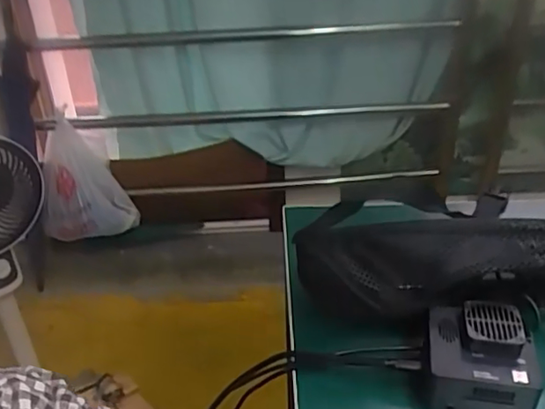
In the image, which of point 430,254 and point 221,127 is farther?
point 221,127

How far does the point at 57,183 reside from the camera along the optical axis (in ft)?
5.03

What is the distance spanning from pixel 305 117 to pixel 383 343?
1.07 meters

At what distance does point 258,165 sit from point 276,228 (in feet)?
0.78

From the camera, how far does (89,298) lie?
69.67 inches

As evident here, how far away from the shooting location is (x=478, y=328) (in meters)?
0.43

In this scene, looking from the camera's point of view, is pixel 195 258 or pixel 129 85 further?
pixel 195 258

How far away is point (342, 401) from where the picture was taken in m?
0.46

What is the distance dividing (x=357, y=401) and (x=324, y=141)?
1.14 m

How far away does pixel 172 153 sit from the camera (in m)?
1.60

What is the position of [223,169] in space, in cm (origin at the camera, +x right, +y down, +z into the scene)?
(-13.7, -9.7, 161.0)

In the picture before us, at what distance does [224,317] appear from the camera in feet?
5.87

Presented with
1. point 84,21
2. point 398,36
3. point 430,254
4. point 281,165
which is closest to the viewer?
point 430,254

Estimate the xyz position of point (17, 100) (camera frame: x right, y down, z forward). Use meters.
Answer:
(-0.626, -0.256, 1.417)

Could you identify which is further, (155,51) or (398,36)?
(155,51)

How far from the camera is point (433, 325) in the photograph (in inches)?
17.72

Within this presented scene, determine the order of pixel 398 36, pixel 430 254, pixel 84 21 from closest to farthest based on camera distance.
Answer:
1. pixel 430 254
2. pixel 398 36
3. pixel 84 21

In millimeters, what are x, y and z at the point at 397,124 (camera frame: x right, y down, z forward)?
(329, -210, 1522)

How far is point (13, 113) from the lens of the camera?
142.0cm

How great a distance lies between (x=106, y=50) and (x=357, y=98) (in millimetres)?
660

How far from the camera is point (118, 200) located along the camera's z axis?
61.78 inches

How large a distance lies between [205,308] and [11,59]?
879 millimetres

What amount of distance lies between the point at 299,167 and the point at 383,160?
0.769ft
